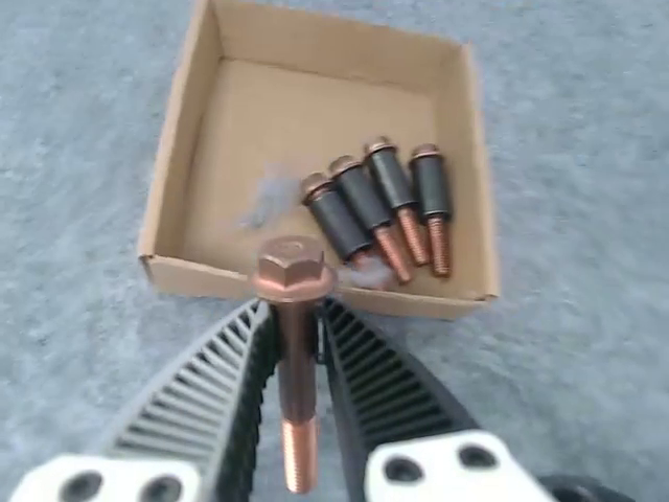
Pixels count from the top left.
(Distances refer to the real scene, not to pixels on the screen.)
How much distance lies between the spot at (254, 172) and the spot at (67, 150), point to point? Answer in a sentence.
distance from the spot at (254, 172) to the spot at (67, 150) is roughly 89 mm

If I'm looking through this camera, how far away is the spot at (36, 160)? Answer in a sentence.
From the viewpoint of this photo, the spot at (36, 160) is 225 mm away.

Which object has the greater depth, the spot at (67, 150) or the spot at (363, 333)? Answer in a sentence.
Comparing the spot at (363, 333) and the spot at (67, 150), the more distant object is the spot at (67, 150).

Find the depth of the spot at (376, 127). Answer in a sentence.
From the lens, the spot at (376, 127) is about 263 mm away.

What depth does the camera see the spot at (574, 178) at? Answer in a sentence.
Measured from the camera, the spot at (574, 178) is 248 mm away.

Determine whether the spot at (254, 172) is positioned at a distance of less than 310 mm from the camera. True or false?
True

